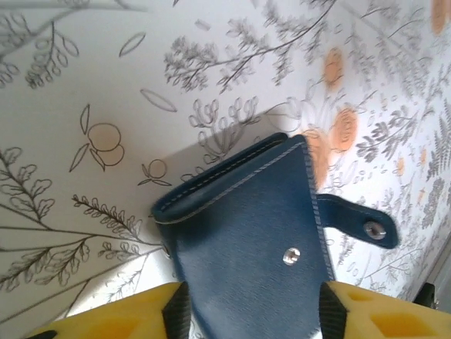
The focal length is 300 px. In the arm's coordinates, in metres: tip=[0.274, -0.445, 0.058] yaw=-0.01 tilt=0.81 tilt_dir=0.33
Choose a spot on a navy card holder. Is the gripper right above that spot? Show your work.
Navy card holder: pixel (247, 255)
Going straight down, the gripper lands at: (209, 270)
Offset right in the image ~ 0.018 m
Offset up in the image ~ 0.000 m
Image right, in the arm's axes = (cos(yaw), sin(yaw)) = (cos(-0.01), sin(-0.01)) = (1.000, -0.010)
Image up, in the arm's axes = (-sin(yaw), cos(yaw)) = (0.010, 1.000)
Move = offset right * image right + offset up * image up = 0.018 * (1.000, -0.010) + 0.000 * (0.010, 1.000) = (0.018, 0.000) m
Target = tip + move = (0.274, -0.445) + (0.018, 0.000) = (0.292, -0.445) m
Length of the move = sqrt(0.018**2 + 0.000**2) = 0.018 m
Lined up (within 0.02 m)? 0.018 < 0.02, so yes
